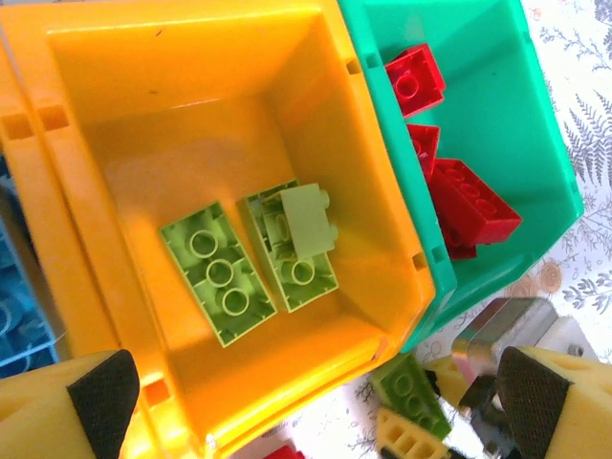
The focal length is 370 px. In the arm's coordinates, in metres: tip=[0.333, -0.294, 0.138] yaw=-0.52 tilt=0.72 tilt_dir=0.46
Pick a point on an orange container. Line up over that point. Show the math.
Orange container: at (168, 109)
Spot straight below the gripper: (230, 325)
Error right in the picture ≈ -0.030 m
Error up in the picture ≈ 0.111 m
Picture right, in the arm's axes = (cos(yaw), sin(yaw)) = (cos(-0.52), sin(-0.52)) = (0.868, -0.497)
Picture up, in the arm's axes = (-sin(yaw), cos(yaw)) = (0.497, 0.868)
Move = error right * picture right + error up * picture up = -0.030 * (0.868, -0.497) + 0.111 * (0.497, 0.868) = (0.029, 0.111) m
Target = tip + move = (0.333, -0.294) + (0.029, 0.111) = (0.362, -0.183) m
Length of the move = sqrt(0.029^2 + 0.111^2) = 0.115 m
Lined up before the move (within 0.02 m)? 0.115 >= 0.02, so no
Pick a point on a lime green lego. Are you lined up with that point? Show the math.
Lime green lego: at (207, 251)
Spot straight below the gripper: (230, 325)
Error right in the picture ≈ -0.011 m
Error up in the picture ≈ 0.035 m
Picture right, in the arm's axes = (cos(yaw), sin(yaw)) = (cos(-0.52), sin(-0.52)) = (0.868, -0.497)
Picture up, in the arm's axes = (-sin(yaw), cos(yaw)) = (0.497, 0.868)
Move = error right * picture right + error up * picture up = -0.011 * (0.868, -0.497) + 0.035 * (0.497, 0.868) = (0.008, 0.036) m
Target = tip + move = (0.333, -0.294) + (0.008, 0.036) = (0.341, -0.258) m
Length of the move = sqrt(0.008^2 + 0.036^2) = 0.037 m
Lined up (within 0.02 m)? 0.037 >= 0.02, so no
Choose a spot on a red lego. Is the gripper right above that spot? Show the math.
Red lego: at (415, 76)
Spot straight below the gripper: (230, 325)
Error right in the picture ≈ 0.098 m
Error up in the picture ≈ 0.136 m
Picture right, in the arm's axes = (cos(yaw), sin(yaw)) = (cos(-0.52), sin(-0.52)) = (0.868, -0.497)
Picture up, in the arm's axes = (-sin(yaw), cos(yaw)) = (0.497, 0.868)
Move = error right * picture right + error up * picture up = 0.098 * (0.868, -0.497) + 0.136 * (0.497, 0.868) = (0.153, 0.069) m
Target = tip + move = (0.333, -0.294) + (0.153, 0.069) = (0.486, -0.225) m
Length of the move = sqrt(0.153^2 + 0.069^2) = 0.168 m
Lined up (within 0.02 m)? 0.168 >= 0.02, so no
